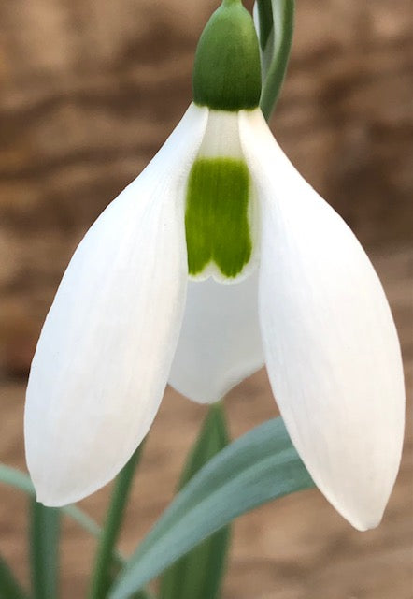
From one end to the other, the inner flower segment at (219, 204) is roughly 1.2 cm.
distance from the inner flower segment at (219, 204) to the white outer petal at (327, 336) is roughly 1.5 cm
Looking through the camera, the white outer petal at (327, 336) is about 7.1 cm away.
